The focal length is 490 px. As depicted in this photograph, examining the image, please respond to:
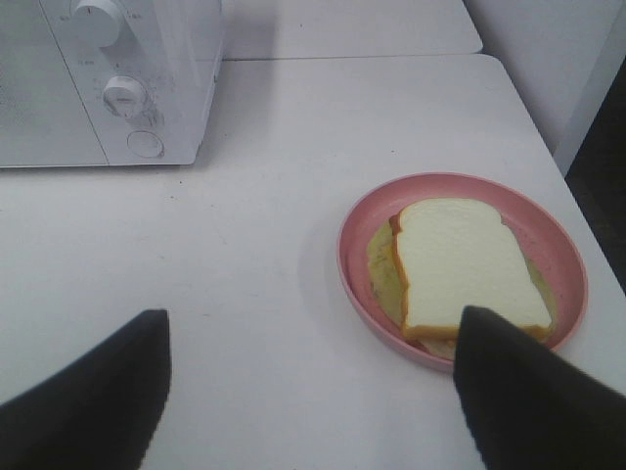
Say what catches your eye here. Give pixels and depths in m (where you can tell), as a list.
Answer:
- round pink plate (547, 211)
- smooth white table (245, 226): 0.493 m
- sandwich (460, 258): 0.397 m

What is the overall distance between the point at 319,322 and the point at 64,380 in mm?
342

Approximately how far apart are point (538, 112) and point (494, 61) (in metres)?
0.108

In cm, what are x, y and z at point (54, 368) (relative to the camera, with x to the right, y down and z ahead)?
(-20.6, 12.2, 39.4)

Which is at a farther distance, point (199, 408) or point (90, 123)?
point (90, 123)

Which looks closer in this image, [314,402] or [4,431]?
[4,431]

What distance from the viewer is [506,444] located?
0.096 m

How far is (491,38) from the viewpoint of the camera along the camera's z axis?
2.505 ft

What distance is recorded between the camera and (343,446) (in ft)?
1.142

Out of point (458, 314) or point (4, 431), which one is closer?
point (4, 431)

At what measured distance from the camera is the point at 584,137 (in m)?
0.596

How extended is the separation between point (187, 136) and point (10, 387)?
0.887ft

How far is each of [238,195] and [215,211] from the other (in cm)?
3.2

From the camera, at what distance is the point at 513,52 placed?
69.8cm

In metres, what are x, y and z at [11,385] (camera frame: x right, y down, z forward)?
(-0.236, 0.133, 0.386)

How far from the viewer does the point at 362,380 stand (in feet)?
1.249

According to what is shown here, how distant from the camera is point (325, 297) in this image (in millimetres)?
434

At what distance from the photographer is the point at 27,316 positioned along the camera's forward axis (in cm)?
42.8
